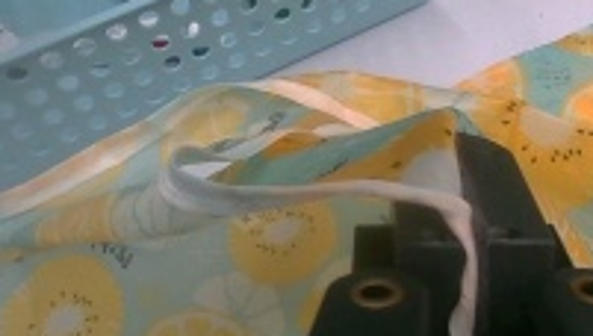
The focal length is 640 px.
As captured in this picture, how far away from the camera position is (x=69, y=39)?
0.283 meters

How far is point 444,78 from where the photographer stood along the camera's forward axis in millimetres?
332

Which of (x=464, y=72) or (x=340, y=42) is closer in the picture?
(x=464, y=72)

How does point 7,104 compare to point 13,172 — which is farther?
point 13,172

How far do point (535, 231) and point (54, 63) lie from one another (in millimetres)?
257

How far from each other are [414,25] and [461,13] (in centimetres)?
2.8

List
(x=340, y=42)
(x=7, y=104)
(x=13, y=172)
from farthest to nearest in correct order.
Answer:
(x=340, y=42)
(x=13, y=172)
(x=7, y=104)

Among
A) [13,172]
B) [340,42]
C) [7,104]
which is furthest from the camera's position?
[340,42]

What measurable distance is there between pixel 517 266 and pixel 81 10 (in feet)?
1.278

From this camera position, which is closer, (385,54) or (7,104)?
(7,104)

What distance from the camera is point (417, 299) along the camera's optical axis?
70 millimetres

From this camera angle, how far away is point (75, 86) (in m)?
0.307

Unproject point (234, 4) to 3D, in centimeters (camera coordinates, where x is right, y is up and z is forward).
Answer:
(-2.8, 7.7, 30.6)

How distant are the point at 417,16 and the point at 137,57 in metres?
0.155

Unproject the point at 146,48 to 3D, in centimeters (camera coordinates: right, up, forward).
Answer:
(-6.7, 5.5, 30.5)

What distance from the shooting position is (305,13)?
329 millimetres

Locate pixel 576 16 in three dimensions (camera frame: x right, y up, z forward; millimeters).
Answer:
(156, 85, 338)

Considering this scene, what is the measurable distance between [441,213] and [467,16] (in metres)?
0.290

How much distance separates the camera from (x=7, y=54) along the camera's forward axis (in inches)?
10.99

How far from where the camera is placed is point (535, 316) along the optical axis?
0.070 metres

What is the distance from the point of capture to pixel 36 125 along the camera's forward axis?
315mm

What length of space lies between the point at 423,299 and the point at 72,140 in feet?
0.953

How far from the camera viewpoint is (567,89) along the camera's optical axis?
0.997 feet
